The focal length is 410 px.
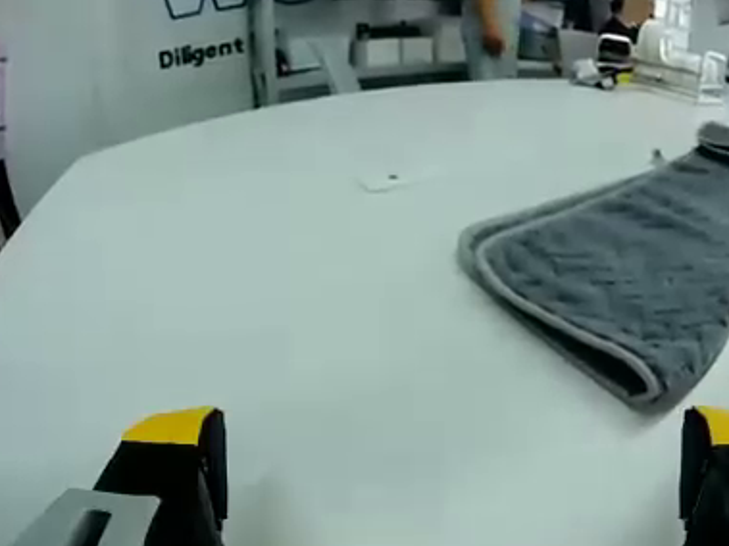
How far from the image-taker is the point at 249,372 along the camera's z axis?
19.4cm

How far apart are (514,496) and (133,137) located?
262.3 cm

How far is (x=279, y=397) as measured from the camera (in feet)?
0.58

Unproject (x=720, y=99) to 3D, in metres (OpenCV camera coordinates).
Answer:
(1.187, -0.588, 0.901)

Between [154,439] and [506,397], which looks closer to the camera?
[154,439]

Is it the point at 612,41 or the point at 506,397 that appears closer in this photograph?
the point at 506,397

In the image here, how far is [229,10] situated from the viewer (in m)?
2.00

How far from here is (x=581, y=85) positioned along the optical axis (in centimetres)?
103.1

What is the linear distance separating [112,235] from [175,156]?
10.68 inches

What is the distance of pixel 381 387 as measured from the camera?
0.585 ft

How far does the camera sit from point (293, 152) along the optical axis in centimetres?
51.2

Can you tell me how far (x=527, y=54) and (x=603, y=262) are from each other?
10.232 ft

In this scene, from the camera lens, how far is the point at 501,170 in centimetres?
39.7

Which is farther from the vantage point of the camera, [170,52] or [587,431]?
[170,52]

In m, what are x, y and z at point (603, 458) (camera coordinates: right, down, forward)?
(0.087, 0.075, 0.126)

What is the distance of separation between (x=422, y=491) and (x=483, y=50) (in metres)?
2.07

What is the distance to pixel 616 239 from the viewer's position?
24.3 cm

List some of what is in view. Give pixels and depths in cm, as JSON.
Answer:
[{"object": "towel", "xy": [647, 266], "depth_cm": 21.2}]
